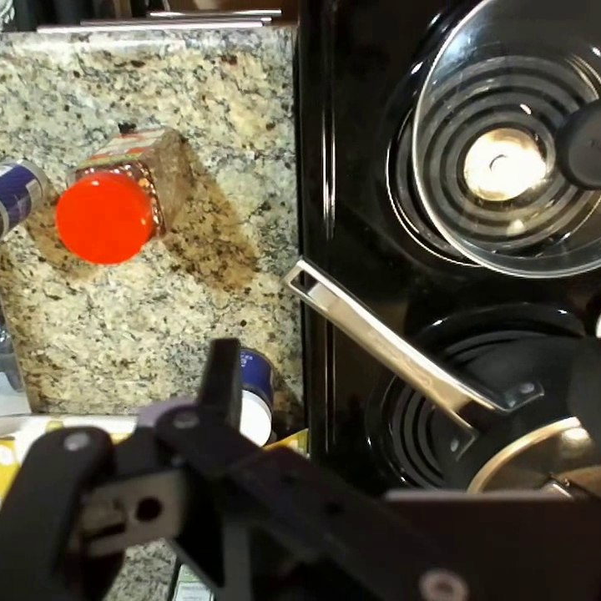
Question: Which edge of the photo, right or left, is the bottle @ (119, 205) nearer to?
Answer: left

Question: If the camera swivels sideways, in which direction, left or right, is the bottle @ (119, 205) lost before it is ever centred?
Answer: right

